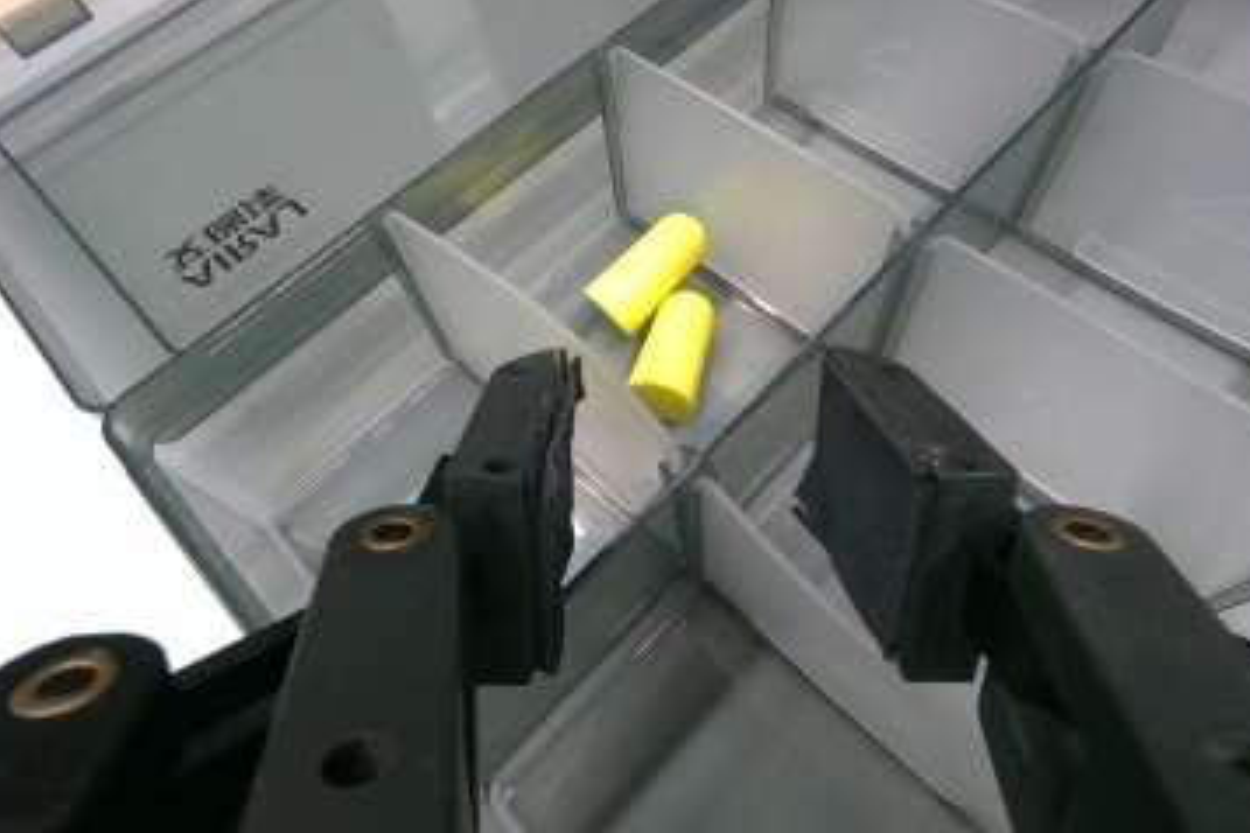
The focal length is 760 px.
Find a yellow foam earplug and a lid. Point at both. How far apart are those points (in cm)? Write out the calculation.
Yellow foam earplug: pixel (653, 267), depth ≈ 13.9 cm
Lid: pixel (155, 141), depth ≈ 19.0 cm
Offset in the image plane ≈ 13.2 cm
Depth offset = 19.0 − 13.9 = 5.1 cm
Distance = √(offset in the image plane² + depth offset²) = √(13.2² + 5.1²) = 14.2 cm
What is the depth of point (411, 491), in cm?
13.8
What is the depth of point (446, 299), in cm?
12.6
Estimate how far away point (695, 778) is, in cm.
11.2
